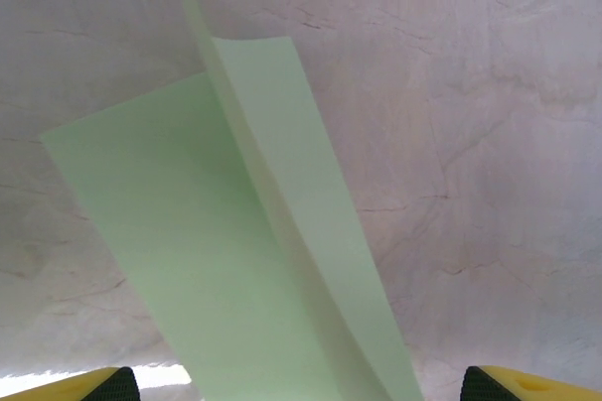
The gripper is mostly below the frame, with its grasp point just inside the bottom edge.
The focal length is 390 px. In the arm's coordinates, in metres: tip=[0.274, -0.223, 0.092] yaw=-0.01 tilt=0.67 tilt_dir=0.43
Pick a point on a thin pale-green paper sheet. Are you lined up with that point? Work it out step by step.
Thin pale-green paper sheet: at (277, 322)
Going straight down, the gripper lands at: (184, 301)
Error right in the picture ~ 0.042 m
Error up in the picture ~ -0.019 m
Picture right, in the arm's axes = (cos(yaw), sin(yaw)) = (cos(-0.01), sin(-0.01)) = (1.000, -0.010)
Picture up, in the arm's axes = (-sin(yaw), cos(yaw)) = (0.010, 1.000)
Move = error right * picture right + error up * picture up = 0.042 * (1.000, -0.010) + (-0.019) * (0.010, 1.000) = (0.042, -0.019) m
New position = tip + move = (0.274, -0.223) + (0.042, -0.019) = (0.316, -0.242) m
Distance to move = sqrt(0.042**2 + (-0.019)**2) = 0.046 m
Lined up (within 0.02 m)? 0.046 >= 0.02, so no
